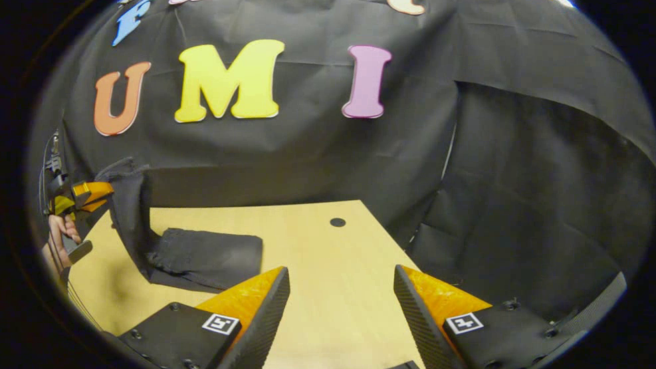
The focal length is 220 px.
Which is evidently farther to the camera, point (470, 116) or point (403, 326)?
point (470, 116)

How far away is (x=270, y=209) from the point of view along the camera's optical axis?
0.74 metres

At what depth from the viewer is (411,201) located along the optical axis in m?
0.91

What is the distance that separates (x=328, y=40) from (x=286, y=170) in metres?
0.53

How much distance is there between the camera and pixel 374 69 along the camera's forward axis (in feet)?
2.01

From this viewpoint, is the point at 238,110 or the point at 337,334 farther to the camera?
the point at 238,110

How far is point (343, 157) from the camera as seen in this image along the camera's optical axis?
0.75 m

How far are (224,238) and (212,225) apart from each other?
0.403 ft

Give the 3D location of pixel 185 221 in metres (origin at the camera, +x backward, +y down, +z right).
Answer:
(-0.602, 0.141, -0.494)

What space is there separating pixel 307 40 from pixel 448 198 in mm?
921

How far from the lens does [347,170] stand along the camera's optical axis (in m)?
0.79

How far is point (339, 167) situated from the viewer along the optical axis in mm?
769

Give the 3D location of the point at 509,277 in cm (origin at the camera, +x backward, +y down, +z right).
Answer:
(-55.9, 45.0, 75.1)

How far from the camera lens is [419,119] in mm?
745

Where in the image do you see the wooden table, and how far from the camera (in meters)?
(320, 311), 0.363 meters

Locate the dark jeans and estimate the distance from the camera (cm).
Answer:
[207, 258], 43.6 cm

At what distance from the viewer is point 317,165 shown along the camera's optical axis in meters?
0.74

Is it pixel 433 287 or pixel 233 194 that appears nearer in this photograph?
pixel 433 287

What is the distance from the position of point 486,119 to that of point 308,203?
812 millimetres
